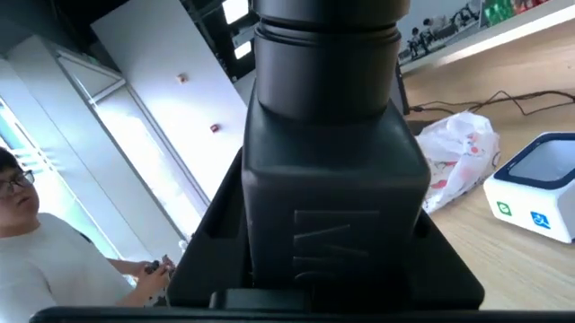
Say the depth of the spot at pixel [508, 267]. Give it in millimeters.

309

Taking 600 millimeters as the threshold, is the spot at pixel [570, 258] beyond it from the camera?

No.

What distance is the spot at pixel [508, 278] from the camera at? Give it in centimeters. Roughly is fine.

30

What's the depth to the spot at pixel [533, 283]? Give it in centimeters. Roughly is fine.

28

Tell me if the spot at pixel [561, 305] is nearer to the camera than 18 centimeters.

No.

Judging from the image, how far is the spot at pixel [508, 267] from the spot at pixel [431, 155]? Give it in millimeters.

355

